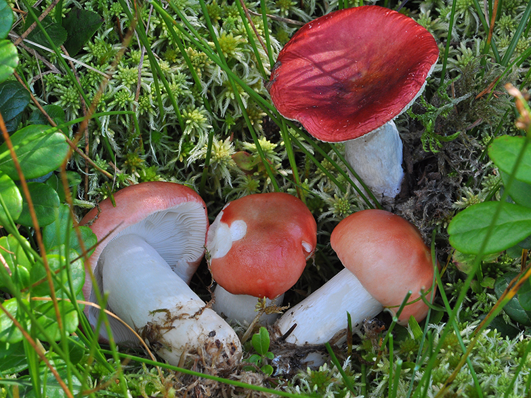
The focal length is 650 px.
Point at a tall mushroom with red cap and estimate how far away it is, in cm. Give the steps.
Position in the image: (356, 85)
Edge pixels: (344, 9), (376, 195)
Size in the image = √((376 - 344)² + (195 - 9)²) = 189 px
True size ≈ 6.9 cm
Distance = focal length × true size / size in the image = 650 × 6.9 / 189 = 23.7 cm
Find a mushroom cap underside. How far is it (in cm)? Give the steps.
Position in the image: (152, 223)
Edge pixels: (97, 239), (206, 212)
Size in the image = √((206 - 97)² + (239 - 212)²) = 112 px
True size ≈ 4.2 cm
Distance = focal length × true size / size in the image = 650 × 4.2 / 112 = 24.4 cm
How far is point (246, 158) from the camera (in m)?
0.28
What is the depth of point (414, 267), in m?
0.23
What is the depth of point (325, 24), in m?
0.24
